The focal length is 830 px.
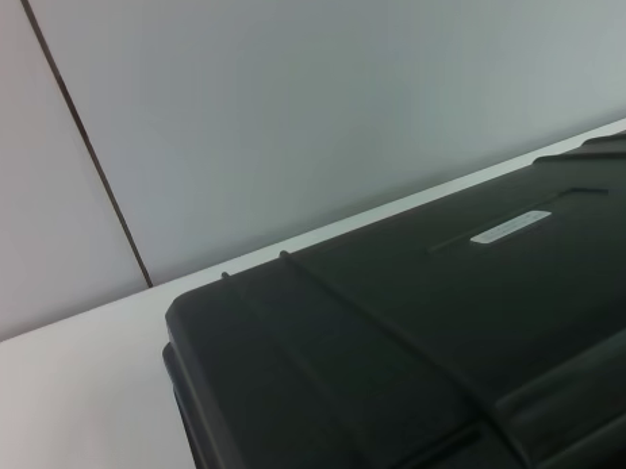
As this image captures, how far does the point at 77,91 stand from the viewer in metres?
0.405

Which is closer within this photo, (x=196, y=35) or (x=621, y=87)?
(x=196, y=35)

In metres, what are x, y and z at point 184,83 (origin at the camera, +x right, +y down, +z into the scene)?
(-0.066, -0.078, 0.427)

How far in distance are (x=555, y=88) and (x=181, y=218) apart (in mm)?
264

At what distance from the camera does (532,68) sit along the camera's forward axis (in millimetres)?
531

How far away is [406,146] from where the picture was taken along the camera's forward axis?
1.759 ft

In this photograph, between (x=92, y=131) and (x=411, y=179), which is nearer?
(x=92, y=131)

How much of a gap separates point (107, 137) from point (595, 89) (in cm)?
33.8

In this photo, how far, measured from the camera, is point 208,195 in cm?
49.6

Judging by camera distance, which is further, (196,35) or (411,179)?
(411,179)

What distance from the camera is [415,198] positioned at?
56.5 centimetres

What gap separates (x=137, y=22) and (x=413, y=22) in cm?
15.5

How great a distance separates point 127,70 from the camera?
0.408 metres

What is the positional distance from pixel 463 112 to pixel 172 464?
0.917 feet

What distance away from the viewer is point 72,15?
1.227 ft

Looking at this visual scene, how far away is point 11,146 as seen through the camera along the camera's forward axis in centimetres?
41.6

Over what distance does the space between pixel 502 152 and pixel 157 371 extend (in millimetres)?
282

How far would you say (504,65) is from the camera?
20.38 inches

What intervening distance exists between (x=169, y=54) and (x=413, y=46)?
0.473 ft

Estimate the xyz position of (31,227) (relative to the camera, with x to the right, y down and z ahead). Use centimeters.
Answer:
(-15.3, -0.4, 46.0)

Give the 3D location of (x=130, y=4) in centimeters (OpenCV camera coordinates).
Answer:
(-8.3, -10.5, 38.1)
